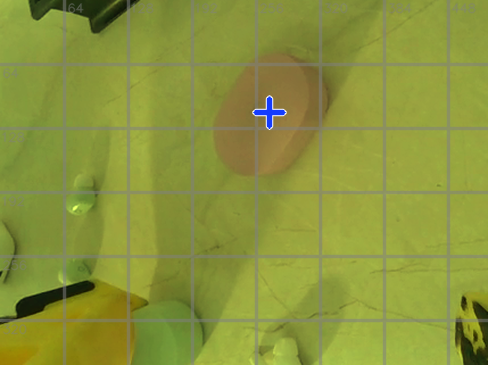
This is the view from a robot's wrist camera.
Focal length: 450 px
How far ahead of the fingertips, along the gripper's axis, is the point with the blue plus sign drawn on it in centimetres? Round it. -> 11 cm
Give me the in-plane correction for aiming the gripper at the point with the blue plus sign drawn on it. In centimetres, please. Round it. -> 1 cm to the left, 0 cm up
